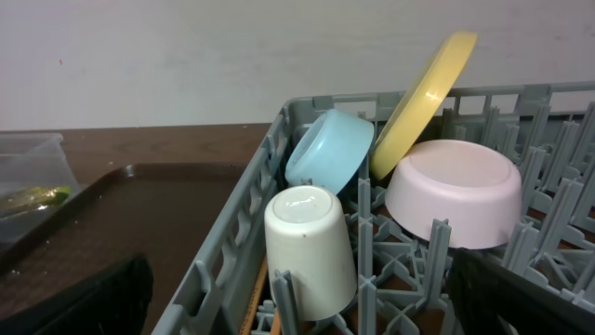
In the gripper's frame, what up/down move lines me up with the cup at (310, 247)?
down: 0.062 m
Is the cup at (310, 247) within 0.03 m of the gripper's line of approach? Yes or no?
no
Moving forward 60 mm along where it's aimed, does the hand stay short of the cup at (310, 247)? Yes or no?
yes
